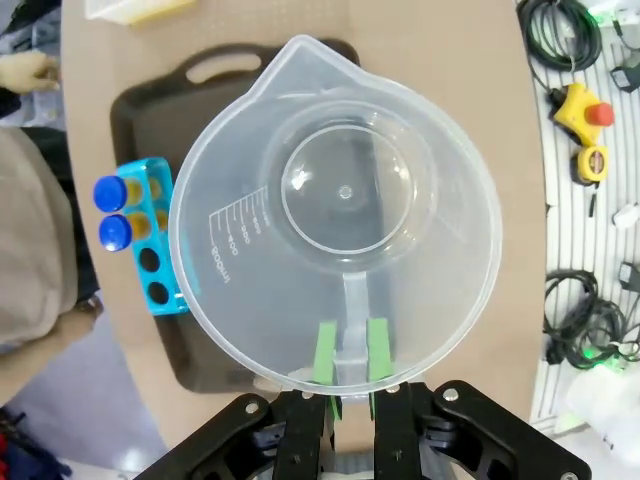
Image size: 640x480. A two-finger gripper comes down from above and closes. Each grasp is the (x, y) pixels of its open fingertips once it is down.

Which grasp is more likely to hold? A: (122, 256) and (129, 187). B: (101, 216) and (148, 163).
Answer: B

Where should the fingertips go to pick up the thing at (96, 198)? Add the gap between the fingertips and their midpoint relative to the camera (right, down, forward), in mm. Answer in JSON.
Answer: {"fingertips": [[117, 169], [129, 249]], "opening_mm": 80, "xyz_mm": [-194, -35, 316]}

